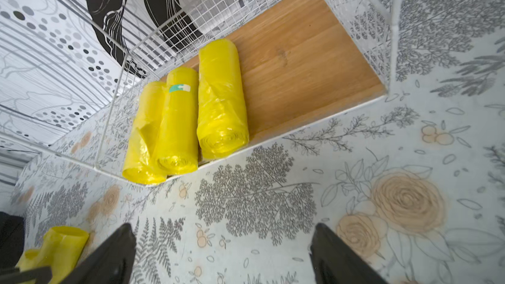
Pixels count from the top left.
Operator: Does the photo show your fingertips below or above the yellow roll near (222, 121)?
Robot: Below.
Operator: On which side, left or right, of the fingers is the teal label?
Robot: Left.
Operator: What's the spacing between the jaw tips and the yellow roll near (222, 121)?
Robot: 111 mm.
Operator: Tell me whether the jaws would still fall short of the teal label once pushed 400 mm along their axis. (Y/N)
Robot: N.
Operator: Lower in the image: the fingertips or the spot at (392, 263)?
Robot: The spot at (392, 263).
